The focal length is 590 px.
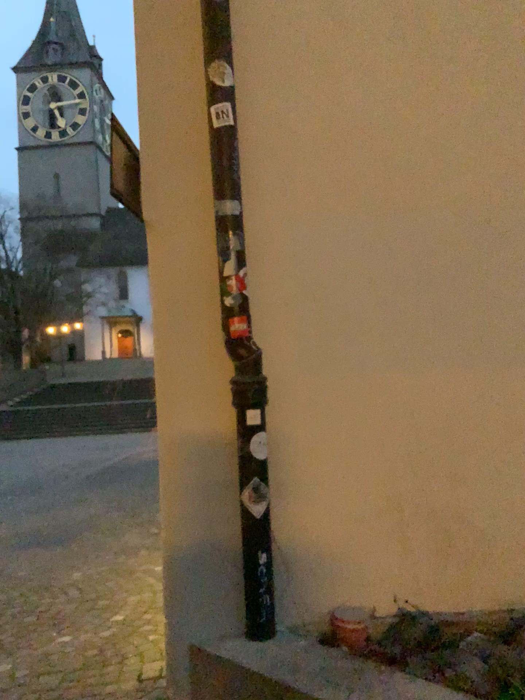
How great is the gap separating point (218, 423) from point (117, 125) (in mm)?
1111

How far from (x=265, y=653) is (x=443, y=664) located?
54cm

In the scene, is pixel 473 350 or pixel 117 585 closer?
pixel 473 350

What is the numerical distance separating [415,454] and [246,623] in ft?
2.71

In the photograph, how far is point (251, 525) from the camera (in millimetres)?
1996

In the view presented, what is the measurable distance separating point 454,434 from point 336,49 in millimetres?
1436

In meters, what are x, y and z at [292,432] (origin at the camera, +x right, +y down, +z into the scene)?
(0.11, 0.32, 2.06)

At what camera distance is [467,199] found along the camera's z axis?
6.87 ft

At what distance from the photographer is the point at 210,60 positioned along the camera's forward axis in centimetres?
201

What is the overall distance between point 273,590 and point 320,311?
981 millimetres

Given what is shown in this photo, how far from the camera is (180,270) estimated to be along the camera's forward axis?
81.1 inches

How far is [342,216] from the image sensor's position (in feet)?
6.82

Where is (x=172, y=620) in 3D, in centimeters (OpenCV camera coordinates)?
(-31, 96, 201)

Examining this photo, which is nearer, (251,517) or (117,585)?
(251,517)

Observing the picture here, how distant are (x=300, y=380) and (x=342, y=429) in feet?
0.74

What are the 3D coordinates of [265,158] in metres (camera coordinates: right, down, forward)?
(0.01, -0.65, 2.08)

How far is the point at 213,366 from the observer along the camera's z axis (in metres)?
2.03

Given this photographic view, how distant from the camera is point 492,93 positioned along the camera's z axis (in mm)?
2100

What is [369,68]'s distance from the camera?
2094mm

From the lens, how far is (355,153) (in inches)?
82.0

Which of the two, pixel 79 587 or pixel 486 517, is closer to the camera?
pixel 486 517
